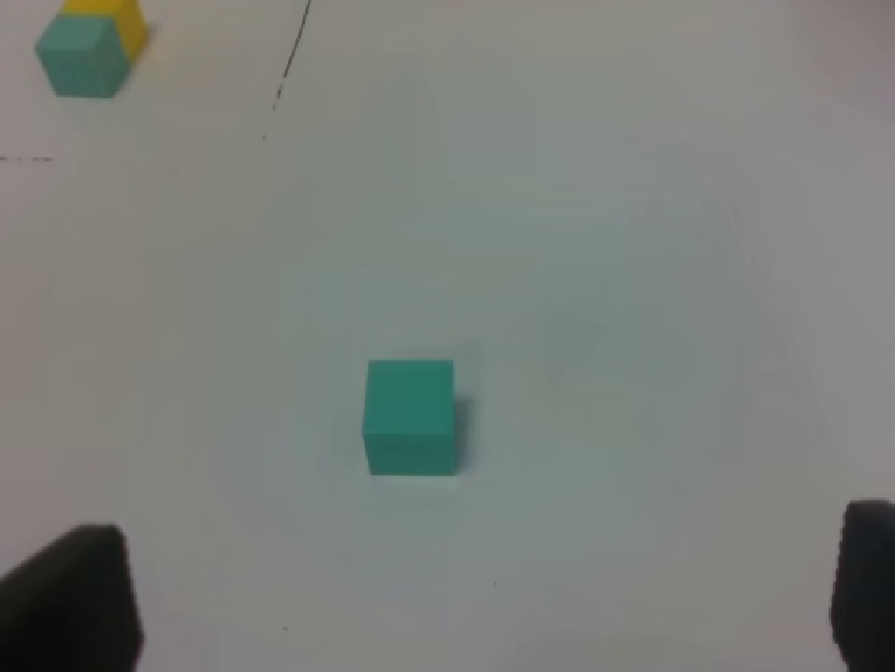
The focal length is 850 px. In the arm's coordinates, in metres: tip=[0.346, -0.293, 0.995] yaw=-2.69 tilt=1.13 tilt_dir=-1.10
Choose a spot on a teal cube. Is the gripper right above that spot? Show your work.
Teal cube: at (410, 417)
Where the gripper would land: below the picture
Offset right in the picture ≈ -0.020 m
Offset up in the picture ≈ 0.167 m
Picture right, in the arm's axes = (cos(yaw), sin(yaw)) = (cos(-2.69), sin(-2.69)) = (-0.900, -0.436)
Picture up, in the arm's axes = (-sin(yaw), cos(yaw)) = (0.436, -0.900)
Move = offset right × picture right + offset up × picture up = -0.020 × (-0.900, -0.436) + 0.167 × (0.436, -0.900) = (0.091, -0.142) m
New position = tip + move = (0.346, -0.293) + (0.091, -0.142) = (0.437, -0.435) m
Length of the move = √(0.091² + (-0.142)²) = 0.169 m
Lined up (within 0.02 m)? 0.169 ≥ 0.02, so no
